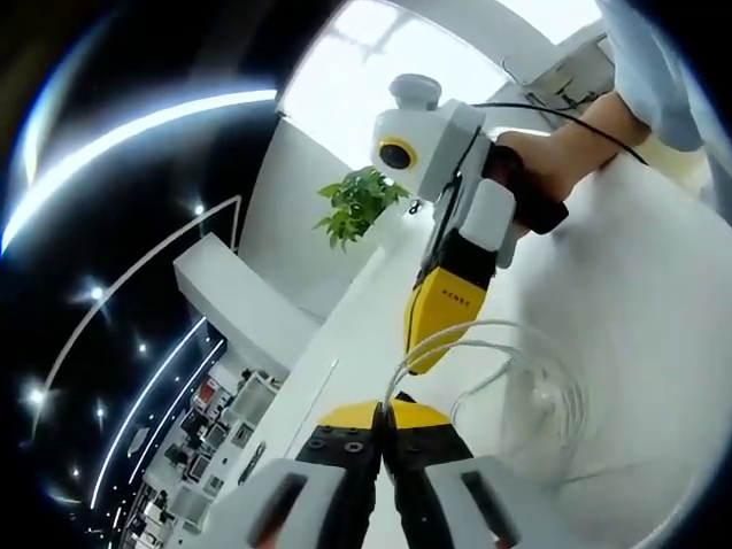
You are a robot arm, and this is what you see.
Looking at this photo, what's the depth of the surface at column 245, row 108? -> ~1.81 meters
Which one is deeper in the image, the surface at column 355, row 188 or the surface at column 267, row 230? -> the surface at column 267, row 230
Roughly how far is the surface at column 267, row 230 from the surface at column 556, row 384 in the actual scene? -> ~3.45 meters
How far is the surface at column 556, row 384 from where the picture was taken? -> ~0.09 meters
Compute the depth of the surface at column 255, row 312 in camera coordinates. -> ~2.58 meters
